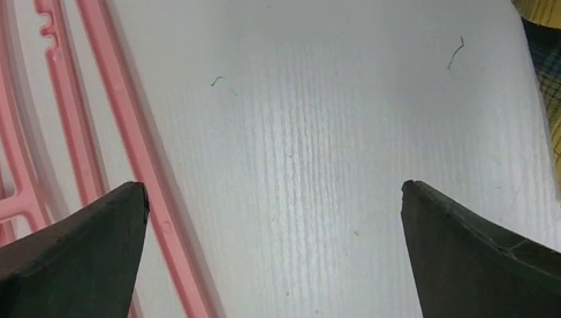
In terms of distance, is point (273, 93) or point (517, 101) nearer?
point (517, 101)

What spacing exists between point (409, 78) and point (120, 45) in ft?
0.592

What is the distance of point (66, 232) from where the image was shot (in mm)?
103

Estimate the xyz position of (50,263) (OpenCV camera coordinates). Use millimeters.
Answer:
(-40, 18, 87)

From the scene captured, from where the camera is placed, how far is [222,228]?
316mm

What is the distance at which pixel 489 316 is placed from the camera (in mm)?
91

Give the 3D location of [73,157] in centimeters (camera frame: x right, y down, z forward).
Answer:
(-14.2, -0.1, 33.9)

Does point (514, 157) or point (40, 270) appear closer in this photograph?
point (40, 270)

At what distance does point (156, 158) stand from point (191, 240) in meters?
0.058

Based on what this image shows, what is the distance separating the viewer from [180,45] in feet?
0.985

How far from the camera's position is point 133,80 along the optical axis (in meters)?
0.316

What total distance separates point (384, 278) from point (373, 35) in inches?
5.34

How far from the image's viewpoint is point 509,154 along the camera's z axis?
25.0 centimetres

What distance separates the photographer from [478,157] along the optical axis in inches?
10.05

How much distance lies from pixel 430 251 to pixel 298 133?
0.167 meters

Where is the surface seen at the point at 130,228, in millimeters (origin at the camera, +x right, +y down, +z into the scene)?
(-40, 18, 133)

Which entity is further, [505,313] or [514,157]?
[514,157]

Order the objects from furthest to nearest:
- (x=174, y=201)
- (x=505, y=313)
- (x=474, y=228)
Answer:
1. (x=174, y=201)
2. (x=474, y=228)
3. (x=505, y=313)

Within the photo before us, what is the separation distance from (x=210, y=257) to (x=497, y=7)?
22.0 cm

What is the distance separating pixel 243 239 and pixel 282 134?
0.072 m

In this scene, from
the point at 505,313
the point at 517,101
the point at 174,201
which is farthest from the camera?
the point at 174,201

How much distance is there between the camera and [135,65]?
313 millimetres

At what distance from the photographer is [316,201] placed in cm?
29.1
